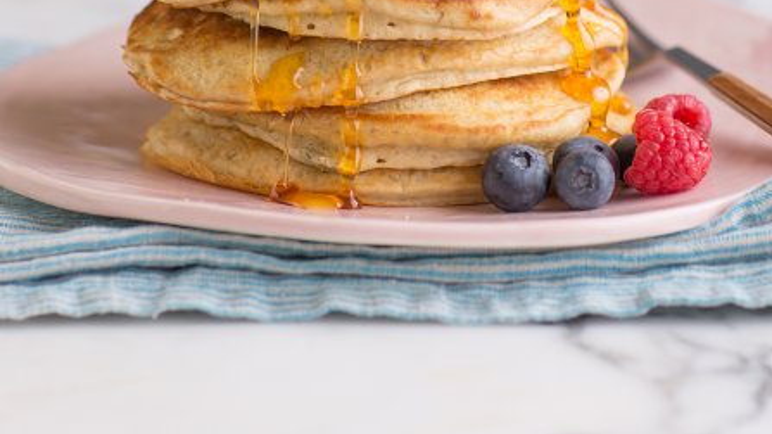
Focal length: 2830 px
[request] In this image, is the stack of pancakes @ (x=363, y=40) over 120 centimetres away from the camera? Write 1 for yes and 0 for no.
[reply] 0
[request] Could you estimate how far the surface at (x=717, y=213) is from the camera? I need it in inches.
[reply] Roughly 25.0 inches.
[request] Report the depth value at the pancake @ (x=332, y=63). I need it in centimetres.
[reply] Around 63.9 centimetres.
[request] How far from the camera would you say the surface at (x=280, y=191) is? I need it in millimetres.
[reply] The camera is 642 millimetres from the surface at (x=280, y=191).
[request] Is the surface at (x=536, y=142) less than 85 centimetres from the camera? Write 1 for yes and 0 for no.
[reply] 1
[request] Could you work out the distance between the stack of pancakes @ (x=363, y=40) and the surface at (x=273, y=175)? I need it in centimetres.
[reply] I'd say 3.7 centimetres.
